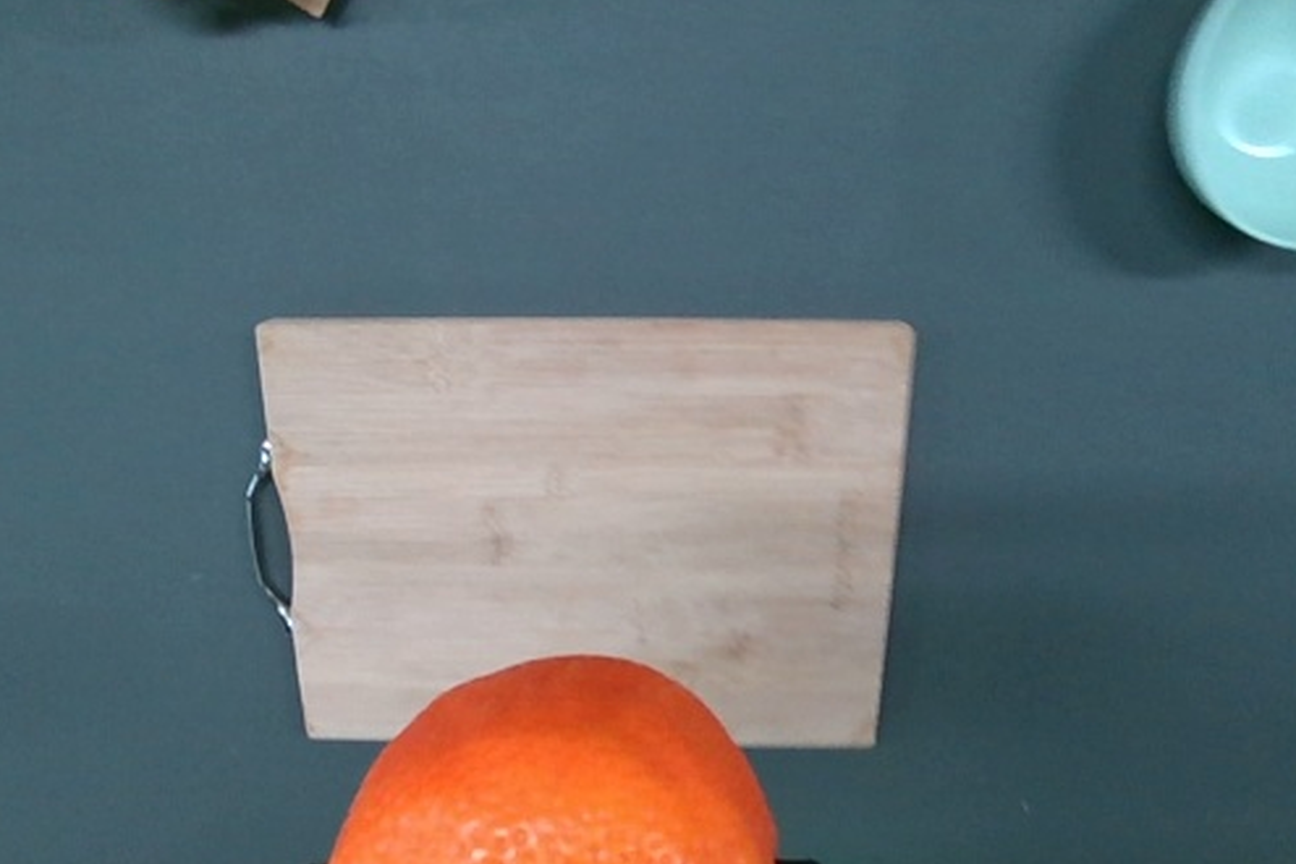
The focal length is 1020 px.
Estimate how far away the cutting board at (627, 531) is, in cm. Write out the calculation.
Actual size ≈ 32.5 cm
Edge pixels: (289, 526), (896, 535)
Size in the image = √((896 − 289)² + (535 − 526)²) = 607 px
Depth = focal length × actual size / size in the image = 1020 × 32.5 / 607 = 54.6 cm
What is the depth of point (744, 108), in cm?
48.1
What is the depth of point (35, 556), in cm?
56.8
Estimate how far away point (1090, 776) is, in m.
0.602
